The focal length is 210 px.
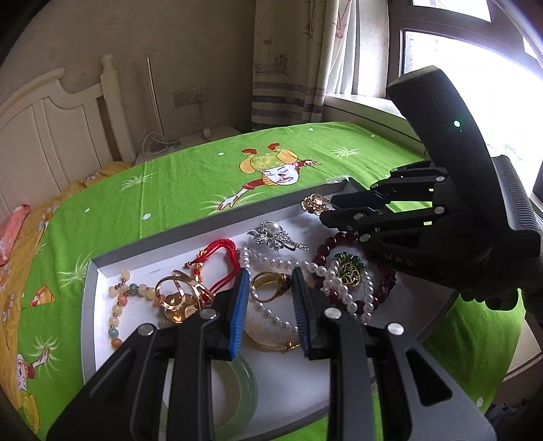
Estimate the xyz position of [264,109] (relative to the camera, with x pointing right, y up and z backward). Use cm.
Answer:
(-2.6, 46.8, -76.7)

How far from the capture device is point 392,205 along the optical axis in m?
0.235

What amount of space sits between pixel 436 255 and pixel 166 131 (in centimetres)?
112.3

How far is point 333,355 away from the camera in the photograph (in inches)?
2.42

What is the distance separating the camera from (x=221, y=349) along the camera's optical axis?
6.5cm

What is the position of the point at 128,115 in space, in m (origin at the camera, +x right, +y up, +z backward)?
(-0.686, 0.521, -0.740)

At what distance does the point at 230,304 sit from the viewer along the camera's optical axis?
8.7 centimetres

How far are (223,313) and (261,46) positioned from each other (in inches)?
36.23

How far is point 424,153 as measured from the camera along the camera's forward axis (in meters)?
0.369

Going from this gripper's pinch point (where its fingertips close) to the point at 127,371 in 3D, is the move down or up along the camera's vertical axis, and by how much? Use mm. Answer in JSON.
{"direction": "down", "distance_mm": 16}

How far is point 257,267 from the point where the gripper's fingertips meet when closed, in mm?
41

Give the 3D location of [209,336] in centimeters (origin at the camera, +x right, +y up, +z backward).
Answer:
(-2.4, -4.3, -7.0)

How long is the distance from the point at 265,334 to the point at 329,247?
9.2 centimetres

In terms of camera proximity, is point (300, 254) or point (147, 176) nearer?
point (300, 254)

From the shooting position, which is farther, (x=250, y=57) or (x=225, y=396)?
(x=250, y=57)

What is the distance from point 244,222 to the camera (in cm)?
19.9

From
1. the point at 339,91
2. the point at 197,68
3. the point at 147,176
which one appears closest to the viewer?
the point at 147,176

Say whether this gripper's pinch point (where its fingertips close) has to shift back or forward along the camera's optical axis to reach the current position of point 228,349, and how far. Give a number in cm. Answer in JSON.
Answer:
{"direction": "back", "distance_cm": 6.5}

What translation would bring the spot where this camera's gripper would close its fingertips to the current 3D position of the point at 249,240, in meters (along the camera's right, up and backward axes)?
(-0.020, 0.019, -0.068)

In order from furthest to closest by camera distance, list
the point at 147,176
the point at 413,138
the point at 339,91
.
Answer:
1. the point at 339,91
2. the point at 413,138
3. the point at 147,176

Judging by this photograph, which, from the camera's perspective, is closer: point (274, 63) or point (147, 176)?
point (147, 176)

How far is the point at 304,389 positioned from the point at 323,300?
7.3cm

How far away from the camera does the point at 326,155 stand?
1.112 feet

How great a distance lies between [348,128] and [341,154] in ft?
0.618

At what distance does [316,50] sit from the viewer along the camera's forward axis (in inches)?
18.34

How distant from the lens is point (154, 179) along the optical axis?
311 millimetres

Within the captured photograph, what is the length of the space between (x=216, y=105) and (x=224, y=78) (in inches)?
6.14
